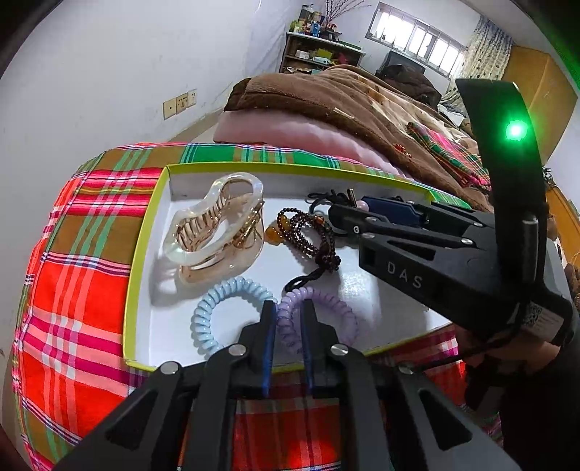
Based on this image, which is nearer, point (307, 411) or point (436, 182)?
point (307, 411)

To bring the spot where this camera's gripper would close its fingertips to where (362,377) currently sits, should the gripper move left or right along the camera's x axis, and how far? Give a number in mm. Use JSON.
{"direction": "right", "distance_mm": 26}

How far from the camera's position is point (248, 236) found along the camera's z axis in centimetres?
14.4

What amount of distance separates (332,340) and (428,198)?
0.222 metres

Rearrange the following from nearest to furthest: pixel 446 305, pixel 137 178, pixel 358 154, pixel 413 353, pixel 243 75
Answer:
pixel 446 305
pixel 413 353
pixel 137 178
pixel 358 154
pixel 243 75

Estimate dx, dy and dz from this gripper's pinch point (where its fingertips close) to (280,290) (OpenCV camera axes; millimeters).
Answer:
(-4, -6, 19)

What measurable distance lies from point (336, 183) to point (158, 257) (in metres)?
0.167

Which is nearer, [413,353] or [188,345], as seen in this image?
[188,345]

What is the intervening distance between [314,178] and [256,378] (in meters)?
0.171

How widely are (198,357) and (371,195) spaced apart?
213 mm

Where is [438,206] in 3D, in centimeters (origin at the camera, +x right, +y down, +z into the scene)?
(12.5, -3.5, 15.1)

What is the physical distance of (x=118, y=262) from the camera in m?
0.132

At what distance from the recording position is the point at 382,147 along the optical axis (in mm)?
360

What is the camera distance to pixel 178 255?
110 millimetres

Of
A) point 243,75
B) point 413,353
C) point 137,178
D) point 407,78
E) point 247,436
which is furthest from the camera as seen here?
point 407,78

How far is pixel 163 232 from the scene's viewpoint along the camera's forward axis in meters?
0.156

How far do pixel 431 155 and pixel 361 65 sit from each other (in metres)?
1.935

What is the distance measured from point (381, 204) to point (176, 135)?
114.0cm

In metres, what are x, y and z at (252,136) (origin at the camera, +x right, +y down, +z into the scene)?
(-0.063, -0.211, 0.374)

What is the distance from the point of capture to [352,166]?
25.4 centimetres

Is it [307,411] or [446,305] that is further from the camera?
[307,411]

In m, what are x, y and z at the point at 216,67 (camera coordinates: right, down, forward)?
(-0.398, -1.035, 0.912)

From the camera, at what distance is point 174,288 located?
13.4 centimetres

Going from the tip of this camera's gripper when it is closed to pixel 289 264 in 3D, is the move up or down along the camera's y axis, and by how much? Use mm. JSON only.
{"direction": "up", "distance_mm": 23}

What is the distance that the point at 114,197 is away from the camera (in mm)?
161

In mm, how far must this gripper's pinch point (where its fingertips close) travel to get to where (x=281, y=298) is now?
17

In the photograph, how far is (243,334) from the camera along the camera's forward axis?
0.299 ft
